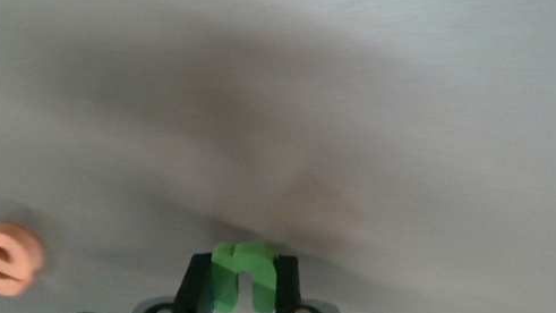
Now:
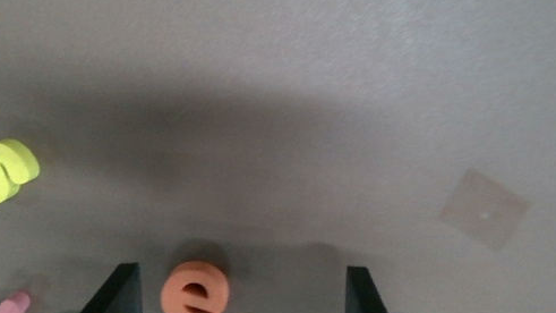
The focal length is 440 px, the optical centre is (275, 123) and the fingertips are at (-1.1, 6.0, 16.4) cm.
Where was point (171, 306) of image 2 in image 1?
out of view
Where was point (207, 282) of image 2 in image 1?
[12, 247]
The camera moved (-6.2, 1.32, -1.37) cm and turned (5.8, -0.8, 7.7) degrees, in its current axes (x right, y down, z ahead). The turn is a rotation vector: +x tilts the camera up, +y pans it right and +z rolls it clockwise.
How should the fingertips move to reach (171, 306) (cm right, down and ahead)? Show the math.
Same point in image 1: out of view, so can't triangulate
Depth by eye ≈ 17.4 cm
Right of the camera = (x − centre x) × depth ÷ focal length = (171 − 275) × 17.4 ÷ 440 = -4.1 cm
Down from the camera = (y − centre y) × depth ÷ focal length = (306 − 123) × 17.4 ÷ 440 = 7.2 cm
Offset = (right, down, depth) − fingertips = (-4.1, 7.2, 17.4) − (-1.1, 6.0, 16.4) = (-3.0, 1.2, 1.0) cm
If I closed now, would that point be between the fingertips? maybe
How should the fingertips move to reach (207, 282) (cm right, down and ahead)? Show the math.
Same point in image 1: (12, 247)
Lens distortion: small
Without the rotation = (12, 247) rotated by (-5.8, 0.8, -7.7) degrees = (33, 331)
Parallax in x = 33 − 207 = -174 px
Pixels from centre = 33 − 275 = -242 px
Depth = (focal length × move right − pixels from centre × move ahead) ÷ parallax = (440 × (-6.2) − (-242) × (-1.37)) ÷ (-174) = (-2728 − 331.54) ÷ (-174) = -3059.54 ÷ (-174) = 17.6 cm
Right of the camera = (x − centre x) × depth ÷ focal length = (207 − 275) × 17.6 ÷ 440 = -2.7 cm
Down from the camera = (y − centre y) × depth ÷ focal length = (282 − 123) × 17.6 ÷ 440 = 6.4 cm
Offset = (right, down, depth) − fingertips = (-2.7, 6.4, 17.6) − (-1.1, 6.0, 16.4) = (-1.6, 0.4, 1.2) cm
If I closed now, would that point be between the fingertips? maybe
